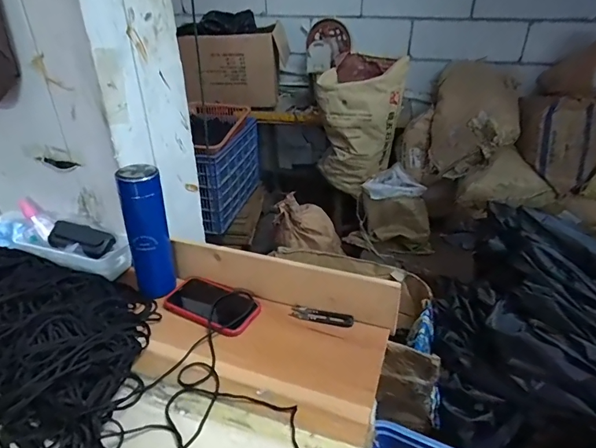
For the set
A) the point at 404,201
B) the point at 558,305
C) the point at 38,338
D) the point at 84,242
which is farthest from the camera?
the point at 404,201

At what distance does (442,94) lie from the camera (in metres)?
1.833

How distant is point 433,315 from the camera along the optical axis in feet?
3.830

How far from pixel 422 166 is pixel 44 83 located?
1.622m

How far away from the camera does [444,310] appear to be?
1.170m

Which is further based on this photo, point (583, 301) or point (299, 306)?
point (583, 301)

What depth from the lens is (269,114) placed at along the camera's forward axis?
208.1 centimetres

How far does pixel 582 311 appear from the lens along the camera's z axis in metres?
0.889

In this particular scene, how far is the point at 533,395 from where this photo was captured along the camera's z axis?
0.884 m

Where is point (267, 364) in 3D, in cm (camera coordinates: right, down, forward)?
(-4.4, 20.2, 56.5)

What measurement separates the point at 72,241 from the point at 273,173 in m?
1.997

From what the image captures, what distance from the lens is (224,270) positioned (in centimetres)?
67.9

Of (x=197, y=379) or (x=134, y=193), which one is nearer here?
(x=197, y=379)

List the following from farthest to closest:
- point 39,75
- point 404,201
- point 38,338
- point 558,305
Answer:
point 404,201, point 558,305, point 39,75, point 38,338

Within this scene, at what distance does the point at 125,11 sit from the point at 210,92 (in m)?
1.495

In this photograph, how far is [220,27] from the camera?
2.064 meters

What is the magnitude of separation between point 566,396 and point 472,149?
108.4 cm

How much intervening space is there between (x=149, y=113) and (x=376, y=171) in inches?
51.82

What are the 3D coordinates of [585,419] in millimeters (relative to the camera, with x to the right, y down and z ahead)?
(629, 426, 861)

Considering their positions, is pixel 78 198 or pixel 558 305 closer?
pixel 78 198

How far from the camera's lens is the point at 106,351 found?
1.752 feet

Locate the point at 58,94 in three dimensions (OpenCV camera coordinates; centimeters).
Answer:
(-38.0, -20.5, 62.6)

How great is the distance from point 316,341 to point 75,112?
0.525m
